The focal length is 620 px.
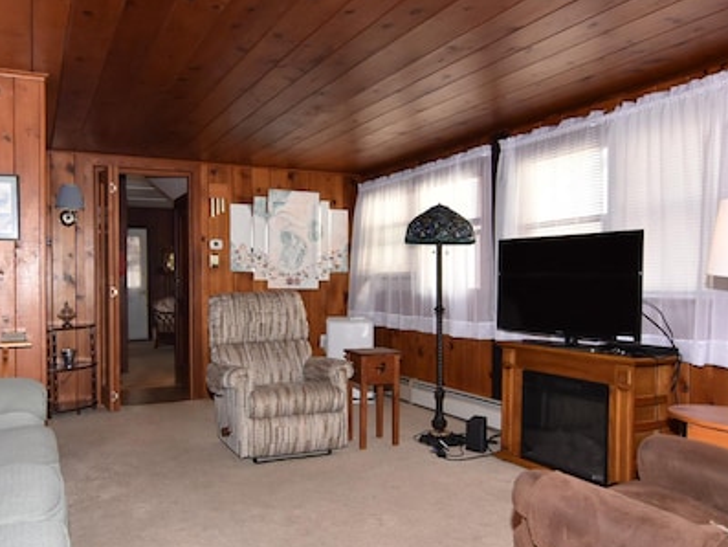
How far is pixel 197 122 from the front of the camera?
14.2 ft

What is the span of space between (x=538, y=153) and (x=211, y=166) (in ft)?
10.0

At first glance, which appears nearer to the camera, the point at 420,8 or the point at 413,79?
the point at 420,8

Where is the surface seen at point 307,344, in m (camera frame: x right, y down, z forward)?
(-0.42, 0.51, 4.44)

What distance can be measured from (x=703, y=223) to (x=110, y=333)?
4428mm

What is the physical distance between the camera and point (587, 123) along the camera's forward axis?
157 inches

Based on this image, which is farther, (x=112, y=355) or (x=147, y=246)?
(x=147, y=246)

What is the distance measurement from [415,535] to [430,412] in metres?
2.59

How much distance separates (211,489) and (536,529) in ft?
7.02

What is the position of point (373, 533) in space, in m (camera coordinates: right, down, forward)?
(0.03, 1.17, 2.77)

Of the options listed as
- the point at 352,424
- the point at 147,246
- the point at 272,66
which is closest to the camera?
the point at 272,66

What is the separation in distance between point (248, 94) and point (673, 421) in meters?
3.05

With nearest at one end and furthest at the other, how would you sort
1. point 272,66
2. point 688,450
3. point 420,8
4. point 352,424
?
point 688,450 < point 420,8 < point 272,66 < point 352,424

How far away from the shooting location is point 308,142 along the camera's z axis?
200 inches

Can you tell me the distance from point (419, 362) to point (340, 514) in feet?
9.20

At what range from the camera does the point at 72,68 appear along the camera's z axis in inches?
127

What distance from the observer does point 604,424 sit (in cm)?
341

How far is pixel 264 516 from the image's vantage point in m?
2.92

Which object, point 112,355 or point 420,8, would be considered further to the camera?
point 112,355

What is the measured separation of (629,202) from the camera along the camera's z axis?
370 centimetres

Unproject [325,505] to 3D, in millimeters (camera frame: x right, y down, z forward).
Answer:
(-200, 1171, 3086)

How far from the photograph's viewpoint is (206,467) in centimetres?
365

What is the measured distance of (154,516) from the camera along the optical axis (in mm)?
2863
